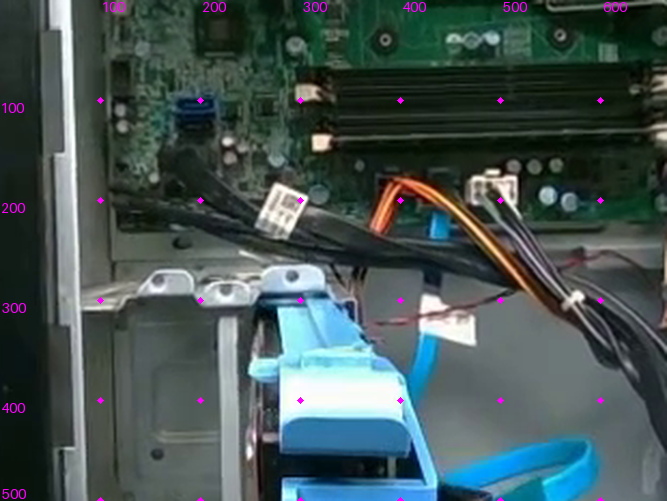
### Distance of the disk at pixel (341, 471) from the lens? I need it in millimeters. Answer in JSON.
{"result_mm": 118}

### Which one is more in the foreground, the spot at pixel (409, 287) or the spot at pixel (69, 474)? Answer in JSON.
{"result": "spot at pixel (69, 474)"}

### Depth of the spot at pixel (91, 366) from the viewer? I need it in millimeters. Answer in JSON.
{"result_mm": 334}

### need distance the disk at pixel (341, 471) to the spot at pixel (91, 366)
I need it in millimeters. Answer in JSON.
{"result_mm": 237}

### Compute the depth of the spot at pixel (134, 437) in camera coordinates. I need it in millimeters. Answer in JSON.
{"result_mm": 381}

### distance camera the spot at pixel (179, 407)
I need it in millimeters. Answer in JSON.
{"result_mm": 382}

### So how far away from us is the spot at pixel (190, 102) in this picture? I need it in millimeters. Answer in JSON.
{"result_mm": 359}

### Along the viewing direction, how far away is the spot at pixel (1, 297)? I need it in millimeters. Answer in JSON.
{"result_mm": 209}

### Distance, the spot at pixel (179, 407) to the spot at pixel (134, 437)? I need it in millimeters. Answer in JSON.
{"result_mm": 25}

